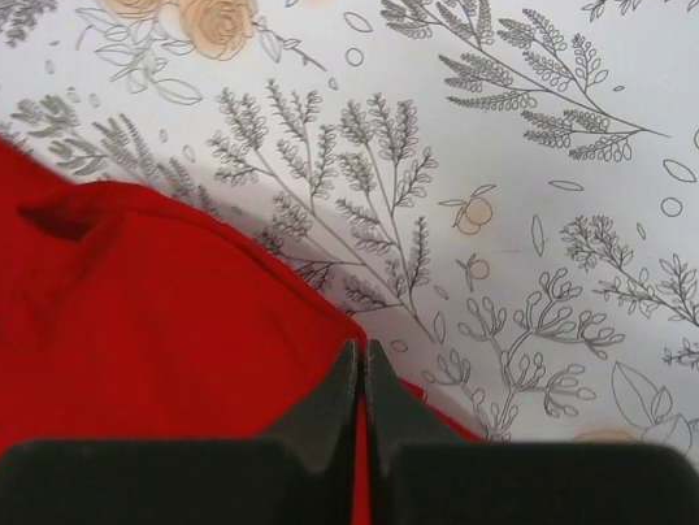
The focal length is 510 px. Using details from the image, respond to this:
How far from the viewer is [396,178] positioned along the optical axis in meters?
0.18

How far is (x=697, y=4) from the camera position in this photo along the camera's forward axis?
151mm

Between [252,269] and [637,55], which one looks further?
[252,269]

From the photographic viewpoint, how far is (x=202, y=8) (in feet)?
0.64

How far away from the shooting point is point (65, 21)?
21.1 centimetres

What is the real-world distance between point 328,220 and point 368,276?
2.6cm

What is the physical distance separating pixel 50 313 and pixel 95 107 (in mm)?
90

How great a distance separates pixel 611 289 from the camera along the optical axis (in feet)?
0.55

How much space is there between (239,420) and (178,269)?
0.211 feet

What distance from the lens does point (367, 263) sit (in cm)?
19.0

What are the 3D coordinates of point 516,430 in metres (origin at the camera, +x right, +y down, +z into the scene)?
(0.062, 0.062, 0.183)

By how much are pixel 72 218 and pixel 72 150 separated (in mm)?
29

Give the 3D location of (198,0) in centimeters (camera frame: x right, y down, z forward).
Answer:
(-5.6, -9.7, 19.4)

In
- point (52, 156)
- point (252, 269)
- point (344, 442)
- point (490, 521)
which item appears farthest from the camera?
point (52, 156)

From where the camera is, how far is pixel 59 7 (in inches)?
8.31

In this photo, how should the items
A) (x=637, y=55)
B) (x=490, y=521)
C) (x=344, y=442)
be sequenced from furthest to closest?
1. (x=637, y=55)
2. (x=344, y=442)
3. (x=490, y=521)

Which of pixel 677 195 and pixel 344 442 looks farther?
pixel 677 195

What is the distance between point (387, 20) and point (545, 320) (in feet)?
0.38

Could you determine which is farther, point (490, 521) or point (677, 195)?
point (677, 195)

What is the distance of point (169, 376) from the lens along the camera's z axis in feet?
0.68

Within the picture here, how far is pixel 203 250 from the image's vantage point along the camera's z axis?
0.20 metres

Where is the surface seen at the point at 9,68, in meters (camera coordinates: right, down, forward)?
(-0.143, -0.082, 0.222)

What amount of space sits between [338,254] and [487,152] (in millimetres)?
64
